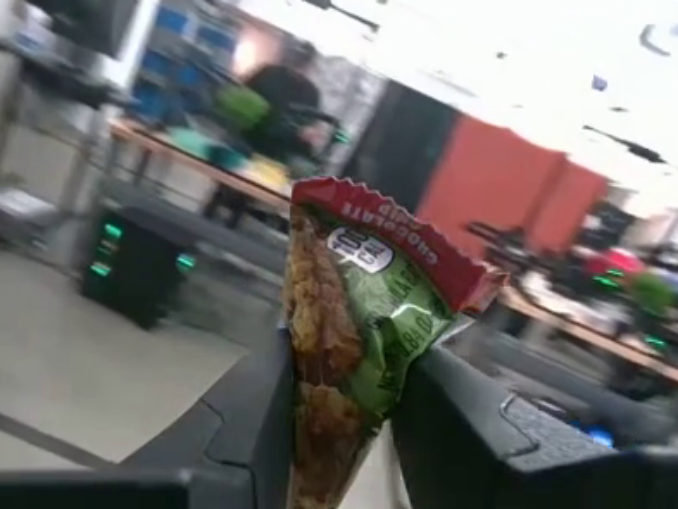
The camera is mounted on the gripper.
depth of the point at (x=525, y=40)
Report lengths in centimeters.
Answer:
376.6 centimeters
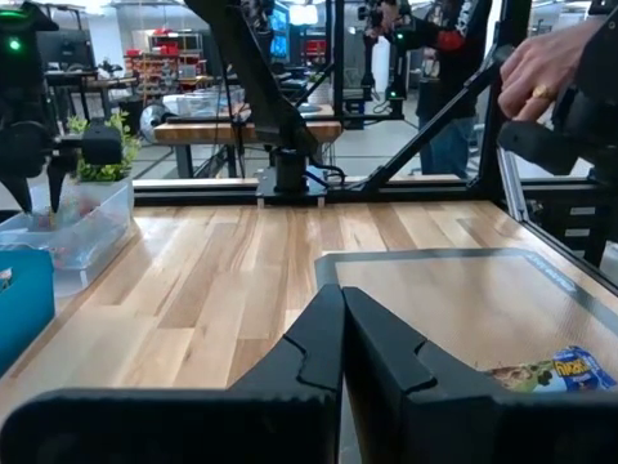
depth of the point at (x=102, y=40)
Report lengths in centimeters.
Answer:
396.7 centimeters
